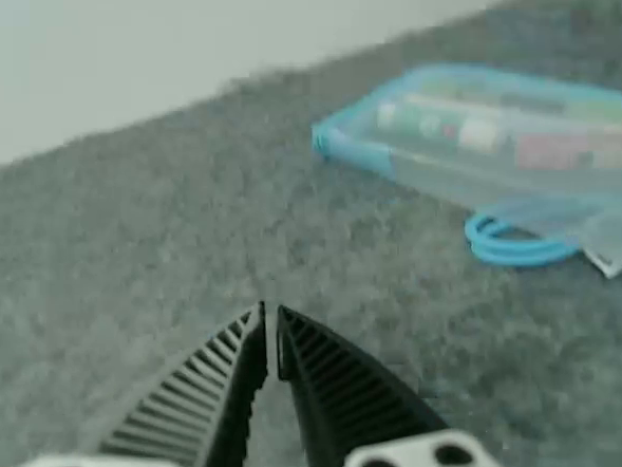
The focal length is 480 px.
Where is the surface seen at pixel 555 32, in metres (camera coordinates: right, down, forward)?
(0.228, -0.187, 0.443)

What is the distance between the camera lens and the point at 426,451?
0.238 ft

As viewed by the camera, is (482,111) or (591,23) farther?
(591,23)

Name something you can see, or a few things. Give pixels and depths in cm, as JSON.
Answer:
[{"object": "pouch", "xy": [497, 146], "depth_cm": 31.8}]

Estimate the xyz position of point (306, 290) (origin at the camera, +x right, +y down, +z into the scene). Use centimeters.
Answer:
(-0.2, 3.1, 26.0)

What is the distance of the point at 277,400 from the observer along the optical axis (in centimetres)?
21.4

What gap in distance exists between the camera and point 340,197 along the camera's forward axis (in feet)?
1.038

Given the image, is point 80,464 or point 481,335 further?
point 481,335

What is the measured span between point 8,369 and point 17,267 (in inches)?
3.72

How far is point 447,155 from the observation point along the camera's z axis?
1.063 ft

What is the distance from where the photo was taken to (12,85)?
0.411 m

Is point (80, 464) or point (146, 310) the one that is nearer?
point (80, 464)

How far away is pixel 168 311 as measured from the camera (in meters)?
0.270

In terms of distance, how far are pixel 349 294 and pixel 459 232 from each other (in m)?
0.073

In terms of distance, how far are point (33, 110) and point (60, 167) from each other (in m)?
0.054

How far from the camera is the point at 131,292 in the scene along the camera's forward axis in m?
0.288

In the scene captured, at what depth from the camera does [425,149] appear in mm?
336

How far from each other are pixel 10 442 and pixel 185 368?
0.190m
